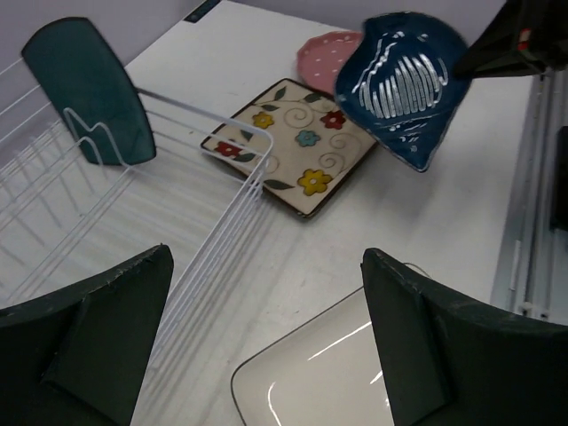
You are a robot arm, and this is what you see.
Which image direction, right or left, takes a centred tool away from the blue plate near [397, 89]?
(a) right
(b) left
(b)
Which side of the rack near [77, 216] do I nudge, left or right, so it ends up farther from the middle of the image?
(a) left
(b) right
(b)
